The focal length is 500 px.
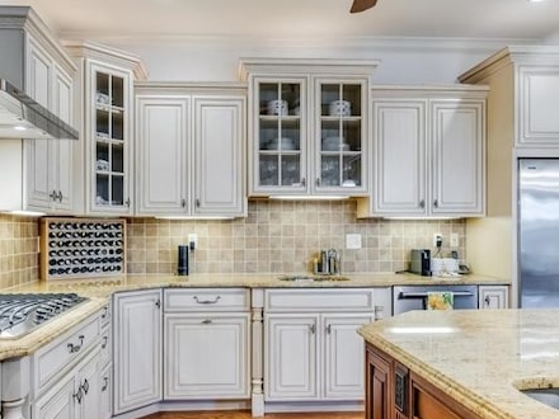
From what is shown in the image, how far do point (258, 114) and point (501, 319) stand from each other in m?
2.22

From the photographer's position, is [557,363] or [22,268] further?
[22,268]

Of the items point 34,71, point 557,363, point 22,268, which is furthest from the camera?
point 22,268

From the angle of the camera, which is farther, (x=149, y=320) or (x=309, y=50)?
(x=309, y=50)

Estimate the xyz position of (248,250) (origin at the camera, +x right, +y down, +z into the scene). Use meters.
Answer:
(-0.25, 0.33, 3.96)

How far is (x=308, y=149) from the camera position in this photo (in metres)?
3.69

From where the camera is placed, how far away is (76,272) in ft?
11.2

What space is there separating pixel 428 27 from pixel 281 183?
1671mm

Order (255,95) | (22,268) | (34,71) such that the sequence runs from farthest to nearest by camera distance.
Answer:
(255,95), (22,268), (34,71)

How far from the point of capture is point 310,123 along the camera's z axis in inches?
145

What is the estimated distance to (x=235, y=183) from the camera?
3.63 m

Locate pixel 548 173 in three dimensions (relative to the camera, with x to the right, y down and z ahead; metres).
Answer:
(1.83, -0.24, 3.61)

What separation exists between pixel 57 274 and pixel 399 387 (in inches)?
101

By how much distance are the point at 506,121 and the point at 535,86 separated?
29 cm

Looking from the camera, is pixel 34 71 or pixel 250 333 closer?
pixel 34 71

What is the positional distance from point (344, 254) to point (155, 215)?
1543 mm

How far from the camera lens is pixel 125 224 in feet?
12.2

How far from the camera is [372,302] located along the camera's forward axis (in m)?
3.43

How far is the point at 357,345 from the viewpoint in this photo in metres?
3.40

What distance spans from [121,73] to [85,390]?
85.6 inches

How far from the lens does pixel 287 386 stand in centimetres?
335

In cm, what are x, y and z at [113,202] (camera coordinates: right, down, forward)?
(-115, -5, 338)

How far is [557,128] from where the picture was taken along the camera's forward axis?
3.66 meters
